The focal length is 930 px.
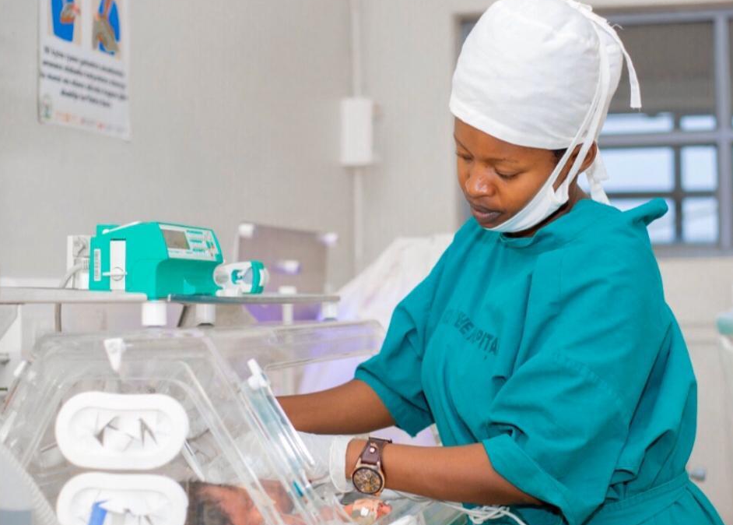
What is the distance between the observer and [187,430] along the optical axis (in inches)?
41.4

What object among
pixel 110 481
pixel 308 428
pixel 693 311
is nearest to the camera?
pixel 110 481

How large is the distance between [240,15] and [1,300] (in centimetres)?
206

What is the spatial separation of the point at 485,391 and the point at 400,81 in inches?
131

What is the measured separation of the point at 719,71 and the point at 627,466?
3512mm

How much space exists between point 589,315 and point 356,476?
36 centimetres

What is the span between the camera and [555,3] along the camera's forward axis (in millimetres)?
1278

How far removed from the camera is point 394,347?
1.56m

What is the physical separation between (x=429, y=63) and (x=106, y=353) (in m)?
3.47

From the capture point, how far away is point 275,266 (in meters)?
2.42

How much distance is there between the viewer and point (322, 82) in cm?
397

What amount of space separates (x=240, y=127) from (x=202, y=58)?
0.97 ft

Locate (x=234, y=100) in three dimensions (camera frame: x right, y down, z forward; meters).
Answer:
(-0.42, -0.52, 3.00)

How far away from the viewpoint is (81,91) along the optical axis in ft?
7.09

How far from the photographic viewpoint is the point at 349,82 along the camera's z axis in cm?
441

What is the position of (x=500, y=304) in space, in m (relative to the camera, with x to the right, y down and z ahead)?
(0.19, 0.06, 1.29)

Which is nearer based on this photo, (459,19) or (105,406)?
(105,406)

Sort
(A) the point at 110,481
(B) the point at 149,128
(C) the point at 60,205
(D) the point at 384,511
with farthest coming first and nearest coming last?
(B) the point at 149,128, (C) the point at 60,205, (D) the point at 384,511, (A) the point at 110,481

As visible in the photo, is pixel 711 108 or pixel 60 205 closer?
pixel 60 205

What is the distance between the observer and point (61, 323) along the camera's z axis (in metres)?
1.45

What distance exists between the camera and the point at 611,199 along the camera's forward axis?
14.0 ft

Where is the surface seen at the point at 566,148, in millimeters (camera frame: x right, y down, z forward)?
(282, -161, 1315)

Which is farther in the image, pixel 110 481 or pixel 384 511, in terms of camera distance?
pixel 384 511
